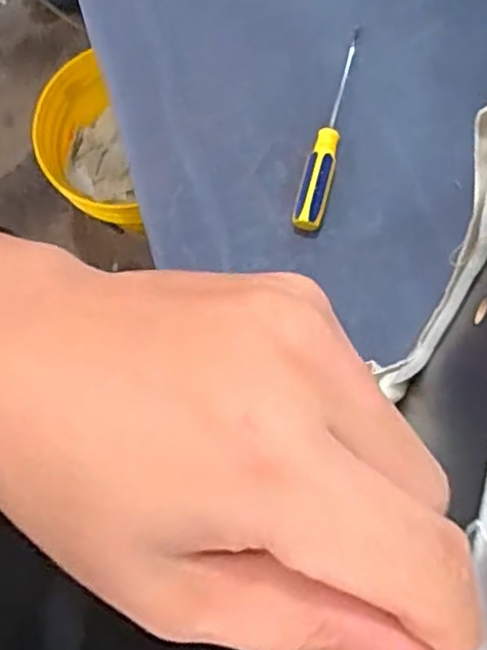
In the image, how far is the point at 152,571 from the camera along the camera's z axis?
166 mm

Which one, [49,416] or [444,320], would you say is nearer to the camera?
[49,416]

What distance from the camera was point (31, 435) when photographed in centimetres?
17.7

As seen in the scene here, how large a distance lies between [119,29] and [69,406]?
2.403 feet

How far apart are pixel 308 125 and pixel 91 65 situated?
0.662 m

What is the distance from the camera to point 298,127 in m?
0.742

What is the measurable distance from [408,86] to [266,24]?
183mm

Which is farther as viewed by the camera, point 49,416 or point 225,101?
point 225,101

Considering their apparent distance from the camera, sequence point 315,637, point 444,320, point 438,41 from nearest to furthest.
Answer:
point 315,637, point 444,320, point 438,41

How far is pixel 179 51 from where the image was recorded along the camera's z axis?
0.772 metres

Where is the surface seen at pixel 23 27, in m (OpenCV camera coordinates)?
(-0.557, -0.749, 1.700)

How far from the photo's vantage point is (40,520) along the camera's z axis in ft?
0.604

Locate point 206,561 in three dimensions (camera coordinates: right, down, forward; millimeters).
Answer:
(-7, 50, 169)

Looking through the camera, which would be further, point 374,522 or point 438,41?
point 438,41

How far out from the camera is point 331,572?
14.8 cm

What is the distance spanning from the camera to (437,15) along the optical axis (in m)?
0.726

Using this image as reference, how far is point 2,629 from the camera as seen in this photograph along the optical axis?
30.3 cm

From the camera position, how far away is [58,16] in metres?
1.630

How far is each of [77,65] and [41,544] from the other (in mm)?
1199

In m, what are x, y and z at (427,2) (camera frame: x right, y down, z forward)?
(0.212, -0.372, 0.728)

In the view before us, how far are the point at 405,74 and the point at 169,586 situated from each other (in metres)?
0.682

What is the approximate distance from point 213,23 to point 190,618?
726 millimetres

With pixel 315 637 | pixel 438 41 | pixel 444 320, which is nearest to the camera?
pixel 315 637
